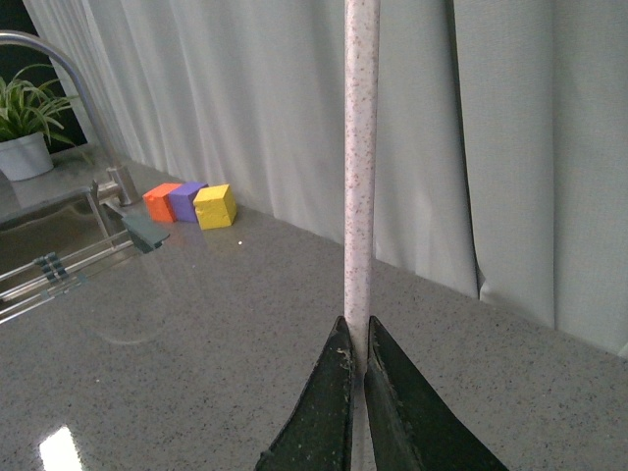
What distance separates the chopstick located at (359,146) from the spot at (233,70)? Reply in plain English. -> Roughly 57.5 cm.
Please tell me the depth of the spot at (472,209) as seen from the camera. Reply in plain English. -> 38.0 cm from the camera.
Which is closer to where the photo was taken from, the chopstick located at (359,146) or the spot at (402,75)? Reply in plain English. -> Should be the chopstick located at (359,146).
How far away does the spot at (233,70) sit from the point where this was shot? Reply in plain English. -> It's roughly 58.6 cm from the lens.
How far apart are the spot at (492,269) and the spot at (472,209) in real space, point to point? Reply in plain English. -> About 7.3 cm, straight-line.
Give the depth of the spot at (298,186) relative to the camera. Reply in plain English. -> Somewhere near 60.8 cm.
